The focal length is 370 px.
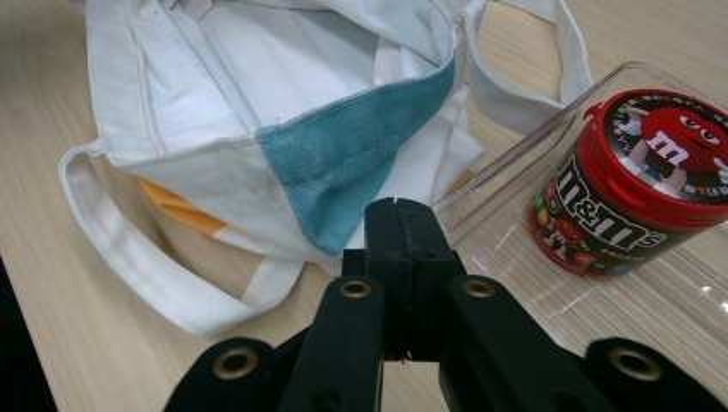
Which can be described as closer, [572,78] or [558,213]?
[558,213]

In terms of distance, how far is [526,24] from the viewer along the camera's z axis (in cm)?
32.7

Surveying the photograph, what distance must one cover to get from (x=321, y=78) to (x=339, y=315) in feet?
0.812

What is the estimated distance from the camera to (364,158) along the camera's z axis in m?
0.148

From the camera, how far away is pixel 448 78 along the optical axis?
0.155 metres

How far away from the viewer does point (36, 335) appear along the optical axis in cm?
18.6

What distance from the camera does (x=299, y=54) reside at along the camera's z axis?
0.976 ft

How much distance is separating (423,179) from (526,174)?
0.346 feet

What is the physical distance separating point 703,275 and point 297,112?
0.864 feet

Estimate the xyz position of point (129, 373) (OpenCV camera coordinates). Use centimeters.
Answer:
(-11.2, 8.0, 17.7)

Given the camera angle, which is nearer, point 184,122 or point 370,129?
point 370,129

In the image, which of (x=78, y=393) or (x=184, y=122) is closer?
(x=78, y=393)

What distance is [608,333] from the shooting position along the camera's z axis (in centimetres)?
18.9

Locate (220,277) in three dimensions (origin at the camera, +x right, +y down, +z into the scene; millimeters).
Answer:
(-77, 39, 202)

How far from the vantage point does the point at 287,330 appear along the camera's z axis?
18.9 cm

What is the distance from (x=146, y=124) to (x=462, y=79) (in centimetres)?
19.2

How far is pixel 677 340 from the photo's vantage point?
0.188 meters

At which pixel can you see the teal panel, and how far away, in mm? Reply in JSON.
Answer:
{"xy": [344, 172], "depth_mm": 143}
